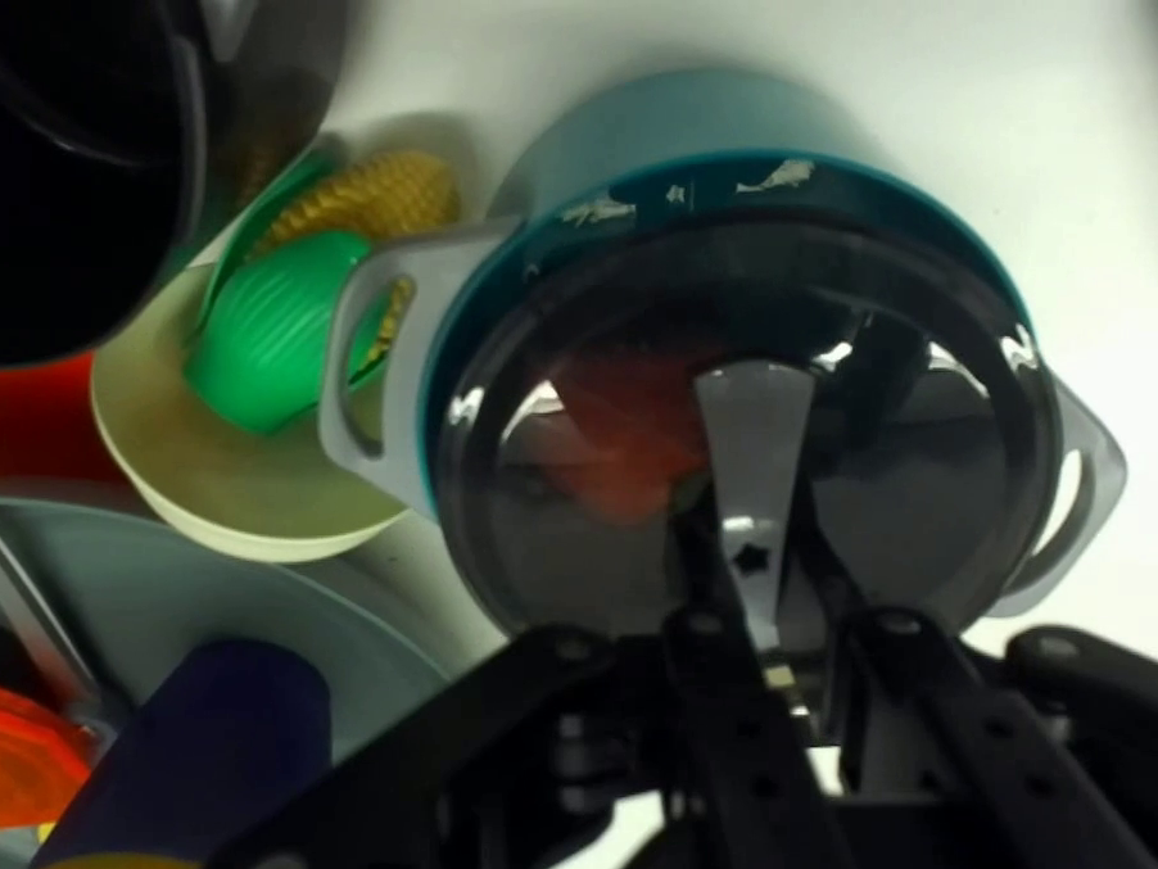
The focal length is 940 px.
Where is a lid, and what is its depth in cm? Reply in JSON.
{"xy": [571, 466], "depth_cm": 16.5}
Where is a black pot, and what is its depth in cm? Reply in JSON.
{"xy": [7, 149], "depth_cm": 21.1}
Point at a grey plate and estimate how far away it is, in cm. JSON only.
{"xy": [155, 594], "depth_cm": 28.7}
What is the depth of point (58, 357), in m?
0.160
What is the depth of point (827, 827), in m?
0.083
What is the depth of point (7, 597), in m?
0.274
